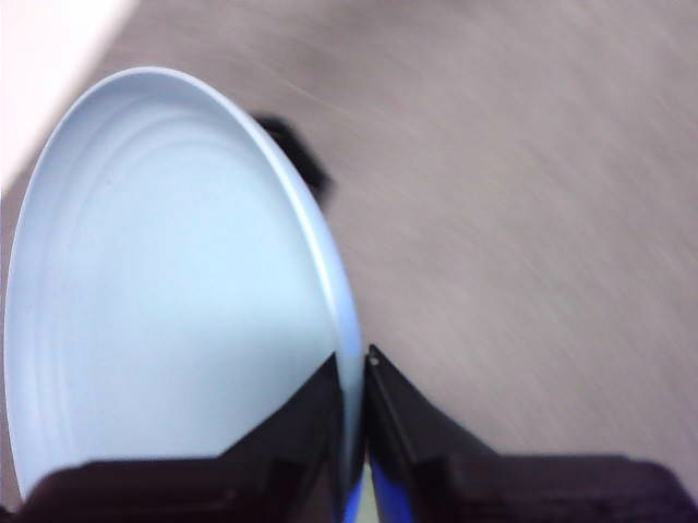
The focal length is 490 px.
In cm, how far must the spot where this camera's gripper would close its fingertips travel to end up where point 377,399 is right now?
3.3

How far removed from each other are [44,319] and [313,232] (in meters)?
0.175

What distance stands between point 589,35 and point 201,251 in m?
0.355

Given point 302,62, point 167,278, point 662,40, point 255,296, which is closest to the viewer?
point 255,296

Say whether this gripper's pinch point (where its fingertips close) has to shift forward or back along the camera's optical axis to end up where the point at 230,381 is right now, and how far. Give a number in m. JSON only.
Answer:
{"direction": "forward", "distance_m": 0.038}

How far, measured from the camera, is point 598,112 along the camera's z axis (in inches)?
13.71

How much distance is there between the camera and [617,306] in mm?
282

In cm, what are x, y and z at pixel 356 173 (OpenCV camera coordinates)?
(-0.1, -7.5, 41.8)

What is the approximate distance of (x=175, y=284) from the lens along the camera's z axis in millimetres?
189

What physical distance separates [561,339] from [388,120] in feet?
0.788

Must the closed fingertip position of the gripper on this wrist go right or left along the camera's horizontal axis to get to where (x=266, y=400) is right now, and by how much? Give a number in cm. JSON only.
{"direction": "left", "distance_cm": 2.9}

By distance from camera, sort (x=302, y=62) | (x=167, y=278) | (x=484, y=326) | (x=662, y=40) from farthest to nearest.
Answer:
1. (x=302, y=62)
2. (x=662, y=40)
3. (x=484, y=326)
4. (x=167, y=278)

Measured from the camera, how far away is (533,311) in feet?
0.986

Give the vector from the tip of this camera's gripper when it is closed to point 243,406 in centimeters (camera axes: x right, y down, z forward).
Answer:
(-3.8, 2.2, 3.4)

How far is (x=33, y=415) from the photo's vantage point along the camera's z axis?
0.224m

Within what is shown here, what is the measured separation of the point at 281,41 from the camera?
552 mm

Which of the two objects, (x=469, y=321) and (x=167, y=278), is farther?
(x=469, y=321)

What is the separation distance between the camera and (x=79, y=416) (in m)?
0.221

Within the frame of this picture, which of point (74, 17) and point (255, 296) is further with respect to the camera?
point (74, 17)

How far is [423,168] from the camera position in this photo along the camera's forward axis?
15.35 inches

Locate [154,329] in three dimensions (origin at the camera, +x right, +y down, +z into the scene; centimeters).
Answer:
(-8.1, 2.7, 19.8)

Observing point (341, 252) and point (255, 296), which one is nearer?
point (255, 296)

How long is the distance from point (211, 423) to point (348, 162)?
293mm

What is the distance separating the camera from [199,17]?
0.647 meters

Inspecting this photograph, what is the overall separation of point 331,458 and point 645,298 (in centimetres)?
24.8

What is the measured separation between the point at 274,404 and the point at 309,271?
0.045 m

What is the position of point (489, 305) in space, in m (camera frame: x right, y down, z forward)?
(0.084, 0.028, 0.316)
